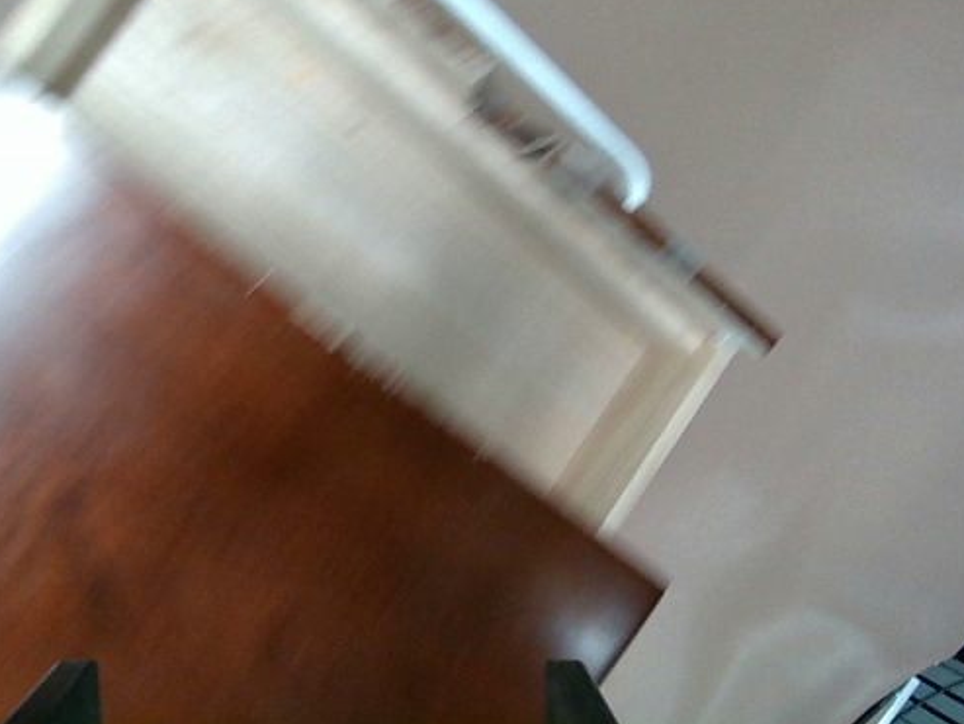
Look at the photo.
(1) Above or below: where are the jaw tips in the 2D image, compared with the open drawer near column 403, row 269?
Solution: In the 2D image, the jaw tips are below the open drawer near column 403, row 269.
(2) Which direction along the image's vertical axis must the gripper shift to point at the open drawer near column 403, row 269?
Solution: Needs to go up.
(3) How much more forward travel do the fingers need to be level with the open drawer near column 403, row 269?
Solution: 203 millimetres.
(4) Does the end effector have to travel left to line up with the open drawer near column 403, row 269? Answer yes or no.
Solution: No.
